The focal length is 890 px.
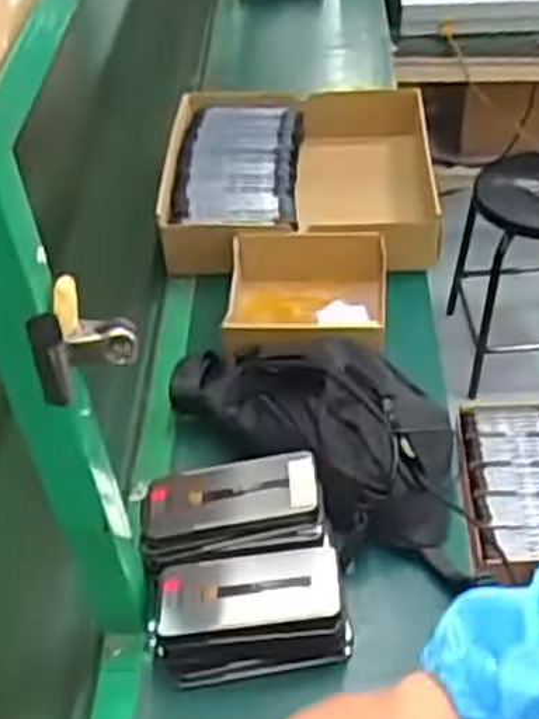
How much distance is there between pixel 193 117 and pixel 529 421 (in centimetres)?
77.8

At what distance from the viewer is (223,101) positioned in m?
1.443

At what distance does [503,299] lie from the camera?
2.353m

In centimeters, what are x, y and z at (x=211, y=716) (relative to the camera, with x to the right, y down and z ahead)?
(-5.2, 31.4, 75.8)

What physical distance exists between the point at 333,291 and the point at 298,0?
1.061 m

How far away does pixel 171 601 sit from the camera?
0.771 meters

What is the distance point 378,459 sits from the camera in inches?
32.70

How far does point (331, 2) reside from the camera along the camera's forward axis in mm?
2111

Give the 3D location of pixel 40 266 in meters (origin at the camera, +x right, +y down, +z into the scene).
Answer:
(-0.141, -0.056, 0.576)

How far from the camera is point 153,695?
0.765 meters

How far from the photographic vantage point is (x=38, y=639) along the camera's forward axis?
2.577ft

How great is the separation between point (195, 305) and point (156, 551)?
42.6cm

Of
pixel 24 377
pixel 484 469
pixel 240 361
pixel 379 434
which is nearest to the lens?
pixel 24 377

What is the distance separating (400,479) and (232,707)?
0.864ft

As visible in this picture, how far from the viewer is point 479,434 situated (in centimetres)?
157.2

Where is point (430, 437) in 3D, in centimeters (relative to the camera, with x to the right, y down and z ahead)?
(15.6, 7.6, 85.1)

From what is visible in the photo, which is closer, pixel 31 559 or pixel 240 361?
pixel 31 559

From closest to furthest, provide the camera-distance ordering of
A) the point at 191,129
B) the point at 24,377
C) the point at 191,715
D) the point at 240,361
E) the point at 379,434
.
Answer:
1. the point at 24,377
2. the point at 191,715
3. the point at 379,434
4. the point at 240,361
5. the point at 191,129

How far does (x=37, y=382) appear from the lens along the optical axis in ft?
1.960

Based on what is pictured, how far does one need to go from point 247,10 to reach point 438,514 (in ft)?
4.349

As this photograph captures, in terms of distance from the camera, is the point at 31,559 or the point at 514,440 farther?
the point at 514,440

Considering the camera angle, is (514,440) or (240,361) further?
(514,440)

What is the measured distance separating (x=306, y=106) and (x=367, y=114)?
101 millimetres
